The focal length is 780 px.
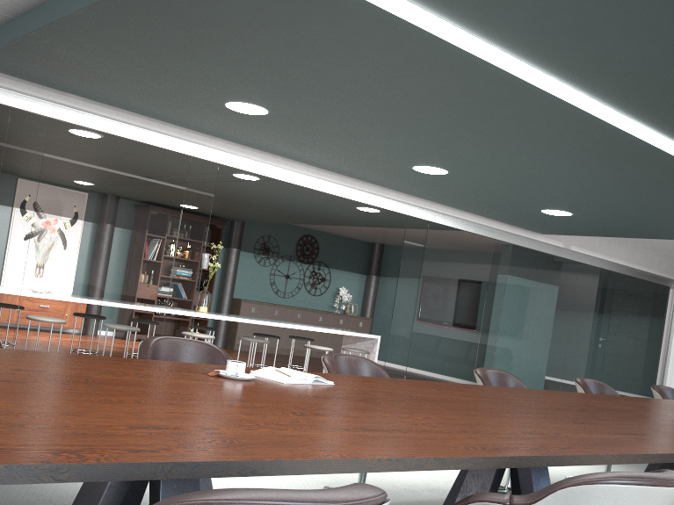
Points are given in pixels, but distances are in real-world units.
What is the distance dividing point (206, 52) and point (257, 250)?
964 cm

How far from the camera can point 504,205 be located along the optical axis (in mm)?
6630

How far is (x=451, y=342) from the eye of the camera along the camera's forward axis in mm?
7477

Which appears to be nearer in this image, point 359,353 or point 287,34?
point 287,34

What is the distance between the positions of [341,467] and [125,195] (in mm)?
3981

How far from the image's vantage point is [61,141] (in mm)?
4879

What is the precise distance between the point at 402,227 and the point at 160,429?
316 inches

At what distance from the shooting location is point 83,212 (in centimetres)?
500

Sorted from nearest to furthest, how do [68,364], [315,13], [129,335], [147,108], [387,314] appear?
[68,364] → [315,13] → [147,108] → [129,335] → [387,314]

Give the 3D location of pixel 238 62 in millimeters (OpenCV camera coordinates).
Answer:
(-453, -870, 3596)

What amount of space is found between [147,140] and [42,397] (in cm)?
376

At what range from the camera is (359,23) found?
2.87 m

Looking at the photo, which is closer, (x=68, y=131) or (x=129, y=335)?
(x=68, y=131)

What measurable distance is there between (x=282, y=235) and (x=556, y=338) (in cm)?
595

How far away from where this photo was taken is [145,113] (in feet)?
16.6

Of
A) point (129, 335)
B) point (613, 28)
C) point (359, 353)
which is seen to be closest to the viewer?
point (613, 28)

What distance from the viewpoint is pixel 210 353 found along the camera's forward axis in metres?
3.30

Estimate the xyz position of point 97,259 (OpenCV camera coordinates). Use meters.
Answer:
(-1.57, 0.05, 5.08)

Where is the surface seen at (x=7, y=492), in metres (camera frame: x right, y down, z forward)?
(-1.40, 1.02, 3.23)

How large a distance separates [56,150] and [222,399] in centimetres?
328

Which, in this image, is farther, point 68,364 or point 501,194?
point 501,194

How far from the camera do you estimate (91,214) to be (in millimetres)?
5035

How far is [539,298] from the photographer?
8379 mm
